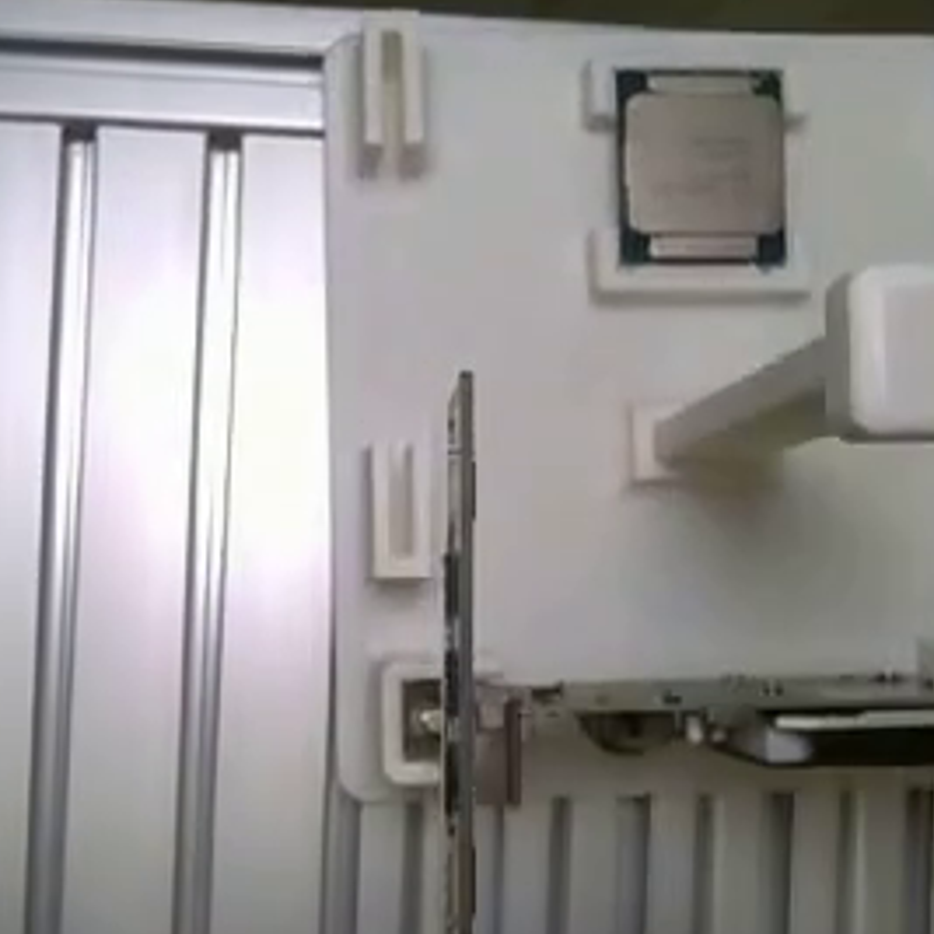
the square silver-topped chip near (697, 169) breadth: 44 mm
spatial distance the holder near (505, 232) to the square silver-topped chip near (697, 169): 53 mm
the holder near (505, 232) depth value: 370 mm
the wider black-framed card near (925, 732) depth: 298 mm
